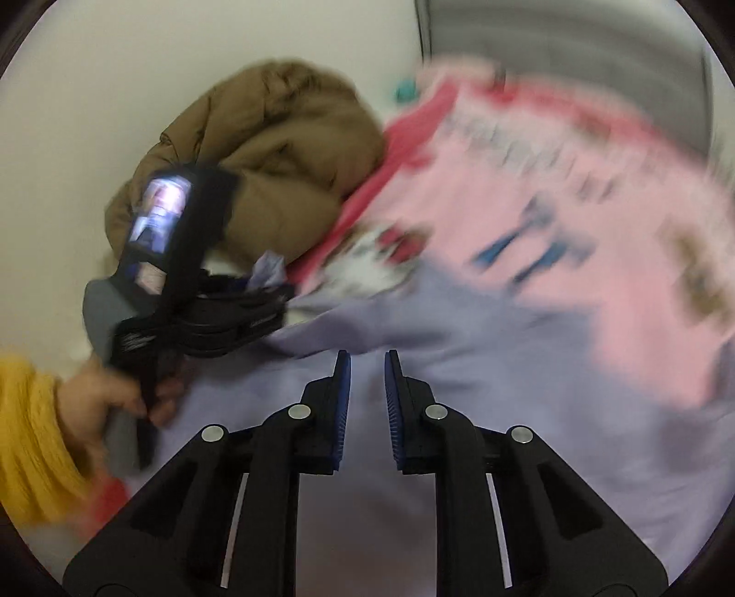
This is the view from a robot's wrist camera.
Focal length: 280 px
What distance separates point (146, 336) from the camera (centimetres)? Digits only.

10

What's the depth to point (289, 149) (centimetres)? Digits only.

32

Which of point (315, 161) and point (285, 527) is at the front, depth-wise?

point (285, 527)

How far away does point (387, 51) sit from the point where this was shot (centimetres)? Digits only.

85

Compute the depth of point (520, 286) in camera coordinates. (in centimetres) Digits only.

28

Compute the depth of point (312, 260) in camera coordinates. (in centimetres) Digits only.

37

how far point (285, 527) from point (387, 51)
(in centimetres) Digits only.

132

Distance from point (520, 286) to point (289, 149) (centimetres)? Digits only.

32

